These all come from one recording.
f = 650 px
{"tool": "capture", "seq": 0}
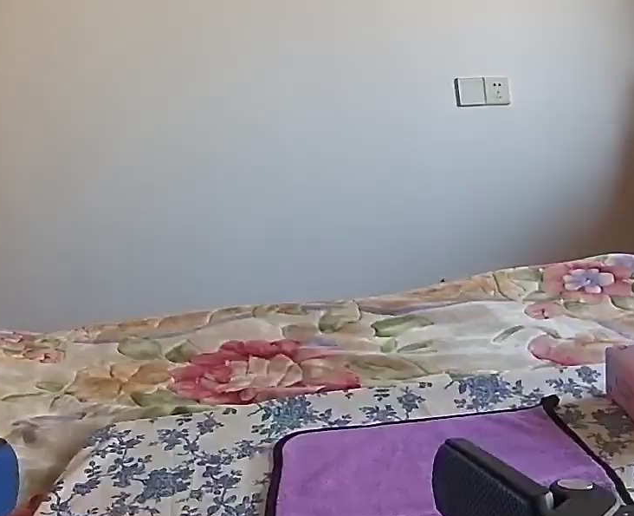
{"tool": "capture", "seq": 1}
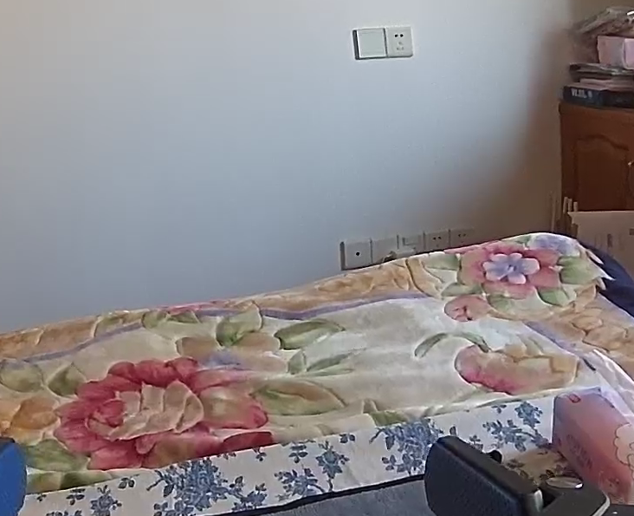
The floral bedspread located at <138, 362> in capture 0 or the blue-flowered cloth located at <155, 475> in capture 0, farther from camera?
the floral bedspread
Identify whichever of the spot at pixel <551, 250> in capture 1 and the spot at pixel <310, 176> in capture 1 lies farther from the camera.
The more distant is the spot at pixel <310, 176> in capture 1.
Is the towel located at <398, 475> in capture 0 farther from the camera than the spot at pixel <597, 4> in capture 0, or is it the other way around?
The spot at pixel <597, 4> in capture 0, it's more distant.
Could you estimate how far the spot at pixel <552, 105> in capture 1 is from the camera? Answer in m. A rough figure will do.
Depth: 1.8 meters.
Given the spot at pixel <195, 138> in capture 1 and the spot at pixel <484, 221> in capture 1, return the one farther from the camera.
Probably the spot at pixel <484, 221> in capture 1.
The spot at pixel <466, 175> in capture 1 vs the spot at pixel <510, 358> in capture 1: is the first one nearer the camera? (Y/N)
N
